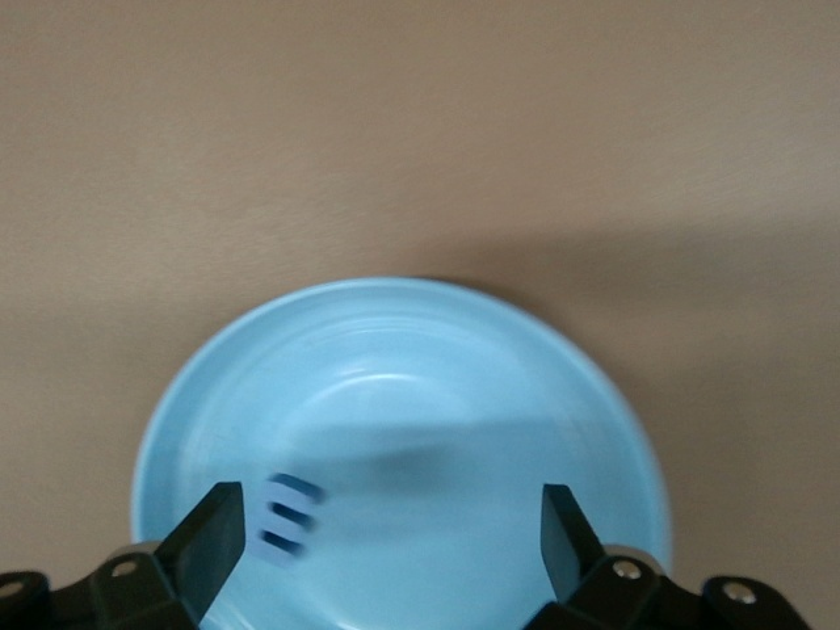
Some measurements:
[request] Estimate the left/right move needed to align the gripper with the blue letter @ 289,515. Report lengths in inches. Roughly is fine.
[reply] 2 to the left
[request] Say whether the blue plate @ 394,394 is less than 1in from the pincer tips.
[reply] No
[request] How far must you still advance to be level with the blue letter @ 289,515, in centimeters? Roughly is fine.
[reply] 4
